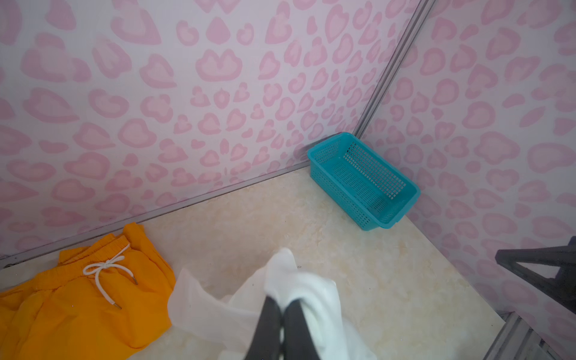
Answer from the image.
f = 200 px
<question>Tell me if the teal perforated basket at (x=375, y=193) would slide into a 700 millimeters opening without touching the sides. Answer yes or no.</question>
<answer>Yes</answer>
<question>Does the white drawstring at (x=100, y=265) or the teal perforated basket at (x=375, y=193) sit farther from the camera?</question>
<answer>The teal perforated basket, I'd say.</answer>
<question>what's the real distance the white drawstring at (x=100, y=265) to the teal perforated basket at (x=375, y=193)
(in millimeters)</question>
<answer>Looks like 857 millimeters.</answer>
